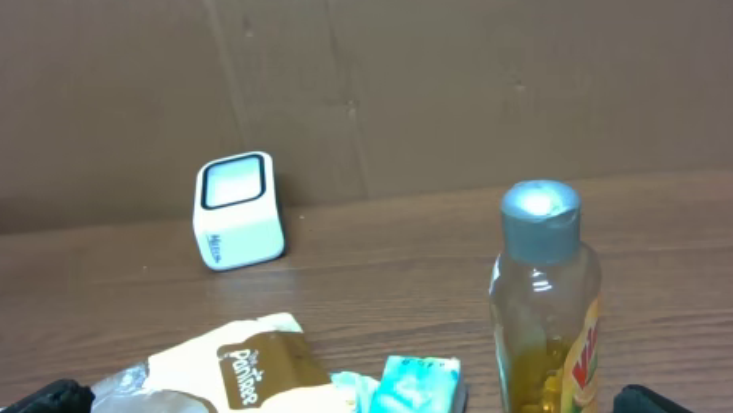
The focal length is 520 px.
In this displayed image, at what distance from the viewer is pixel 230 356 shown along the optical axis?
0.349 metres

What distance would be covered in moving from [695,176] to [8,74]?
86.2 cm

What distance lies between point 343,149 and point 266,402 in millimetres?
384

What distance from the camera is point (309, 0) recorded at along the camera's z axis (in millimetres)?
569

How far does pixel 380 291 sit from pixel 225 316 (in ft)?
0.474

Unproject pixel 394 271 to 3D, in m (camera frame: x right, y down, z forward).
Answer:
(0.026, 0.062, 0.486)

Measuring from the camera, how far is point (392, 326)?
41.2 cm

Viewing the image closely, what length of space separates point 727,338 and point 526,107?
31.3 centimetres

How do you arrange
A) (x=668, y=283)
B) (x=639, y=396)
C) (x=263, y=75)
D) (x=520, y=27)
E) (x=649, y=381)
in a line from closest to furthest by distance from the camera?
(x=639, y=396)
(x=649, y=381)
(x=668, y=283)
(x=520, y=27)
(x=263, y=75)

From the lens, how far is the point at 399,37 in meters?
0.566

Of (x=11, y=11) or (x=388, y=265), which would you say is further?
(x=11, y=11)

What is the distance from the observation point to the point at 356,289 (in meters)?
0.473

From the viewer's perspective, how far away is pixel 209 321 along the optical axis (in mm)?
469

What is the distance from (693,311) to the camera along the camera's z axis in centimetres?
36.0

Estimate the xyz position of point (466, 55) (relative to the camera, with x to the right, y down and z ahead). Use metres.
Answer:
(0.107, -0.162, 0.560)

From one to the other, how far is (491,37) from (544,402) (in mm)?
421

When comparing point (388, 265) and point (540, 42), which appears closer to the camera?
point (388, 265)

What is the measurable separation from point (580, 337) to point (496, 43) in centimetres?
40.9

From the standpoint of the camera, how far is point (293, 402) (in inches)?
11.89

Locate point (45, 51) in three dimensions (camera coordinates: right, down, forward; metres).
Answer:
(-0.418, -0.201, 0.670)

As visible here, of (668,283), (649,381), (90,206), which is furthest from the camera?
(90,206)

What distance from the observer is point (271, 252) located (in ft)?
1.804

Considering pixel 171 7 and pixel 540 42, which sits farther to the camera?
pixel 171 7
